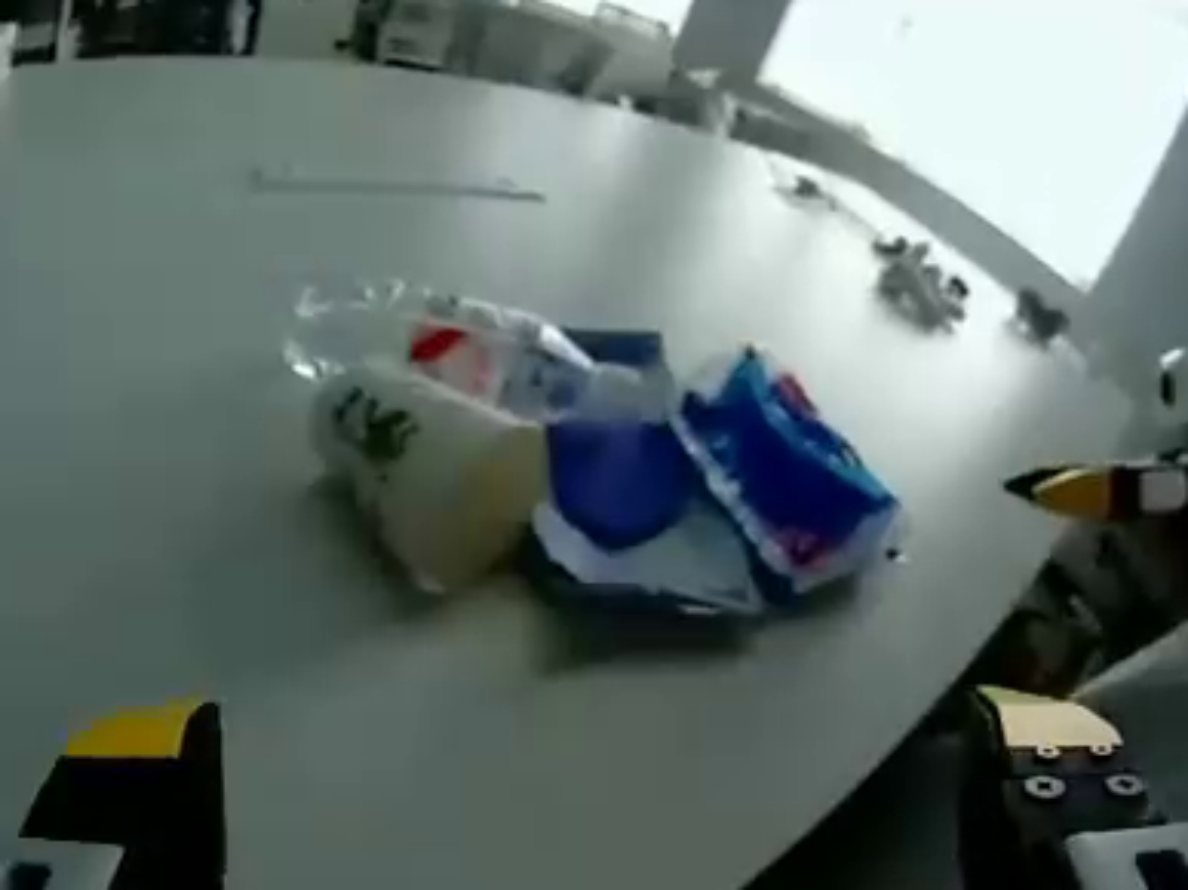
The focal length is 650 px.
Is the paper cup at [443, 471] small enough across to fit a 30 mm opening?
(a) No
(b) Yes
a
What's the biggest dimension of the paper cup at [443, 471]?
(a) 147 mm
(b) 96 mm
b
